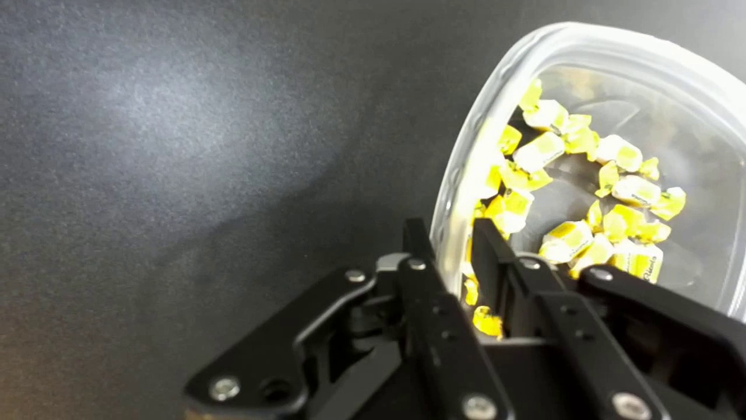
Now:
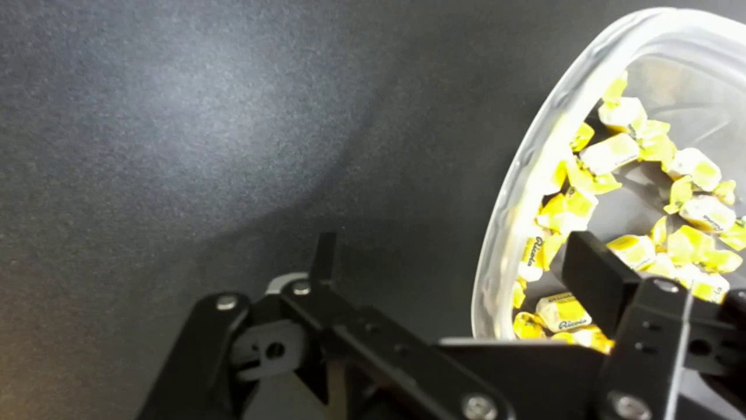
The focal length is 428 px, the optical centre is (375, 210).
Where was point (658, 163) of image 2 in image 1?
[584, 154]
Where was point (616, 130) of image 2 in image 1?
[542, 130]
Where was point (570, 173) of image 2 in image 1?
[503, 176]
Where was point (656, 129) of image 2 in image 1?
[579, 122]
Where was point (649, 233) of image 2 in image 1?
[585, 217]
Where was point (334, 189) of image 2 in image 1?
[292, 221]
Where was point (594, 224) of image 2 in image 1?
[535, 218]
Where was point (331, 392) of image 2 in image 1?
on the gripper
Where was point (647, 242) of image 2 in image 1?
[583, 226]
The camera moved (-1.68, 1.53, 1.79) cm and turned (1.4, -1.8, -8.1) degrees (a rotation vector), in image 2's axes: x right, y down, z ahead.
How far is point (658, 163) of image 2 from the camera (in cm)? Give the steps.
Match in image 1: (584, 154)
Lens distortion: small
With the camera's turn undone = (584, 154) rotated by (-1.4, 1.8, 8.1) degrees = (606, 195)
Disparity in x = 606 - 658 = -52 px
Pixels from centre = 606 - 375 = 231 px
Depth = (focal length * move right - pixels from centre * move ahead) / disparity = (428 * (-1.68) - 231 * 1.79) / (-52) = (-719.04 - 413.49) / (-52) = -1132.53 / (-52) = 21.8 cm
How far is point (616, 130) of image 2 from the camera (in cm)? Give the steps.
Match in image 1: (542, 130)
Lens distortion: small
With the camera's turn undone = (542, 130) rotated by (-1.4, 1.8, 8.1) degrees = (566, 165)
Disparity in x = 566 - 616 = -50 px
Pixels from centre = 566 - 375 = 191 px
Depth = (focal length * move right - pixels from centre * move ahead) / disparity = (428 * (-1.68) - 191 * 1.79) / (-50) = (-719.04 - 341.89) / (-50) = -1060.93 / (-50) = 21.2 cm
